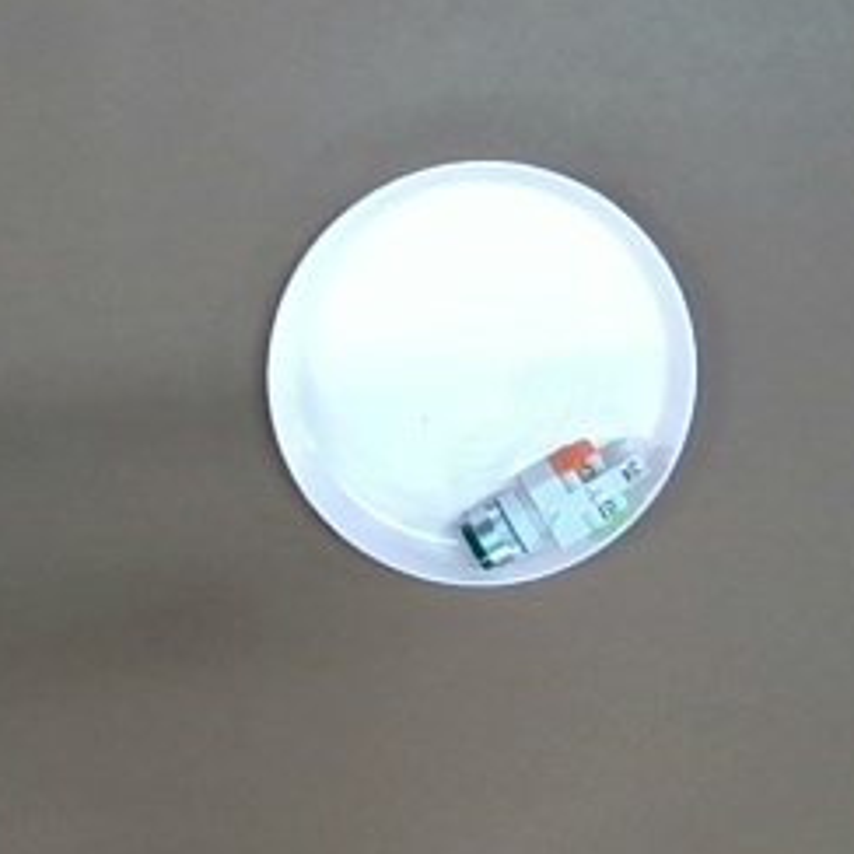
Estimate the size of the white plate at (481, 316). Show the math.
Physical span ≈ 18.4 cm
Edges: (267, 372), (694, 372)
Span in pixels = 694 - 267 = 427 px
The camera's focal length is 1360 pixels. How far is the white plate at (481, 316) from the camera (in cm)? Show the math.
Distance = focal length × physical span / span in pixels = 1360 × 18.4 / 427 = 58.6 cm
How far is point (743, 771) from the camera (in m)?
0.63
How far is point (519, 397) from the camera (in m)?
0.60
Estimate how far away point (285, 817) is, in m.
0.64
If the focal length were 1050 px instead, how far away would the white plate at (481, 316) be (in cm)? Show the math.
Distance = focal length × physical span / span in pixels = 1050 × 18.4 / 427 = 45.2 cm
